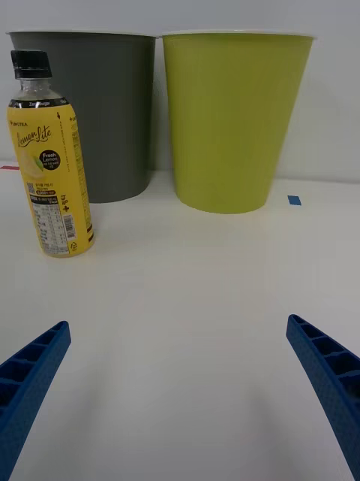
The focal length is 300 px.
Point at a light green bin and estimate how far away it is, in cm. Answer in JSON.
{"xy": [233, 116], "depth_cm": 37.1}
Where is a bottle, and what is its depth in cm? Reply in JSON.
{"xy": [51, 179], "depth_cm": 29.3}
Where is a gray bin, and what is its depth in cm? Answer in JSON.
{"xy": [105, 113], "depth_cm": 39.8}
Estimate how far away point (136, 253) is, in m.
0.36
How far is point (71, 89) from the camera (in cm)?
37.1
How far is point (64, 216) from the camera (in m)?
0.32
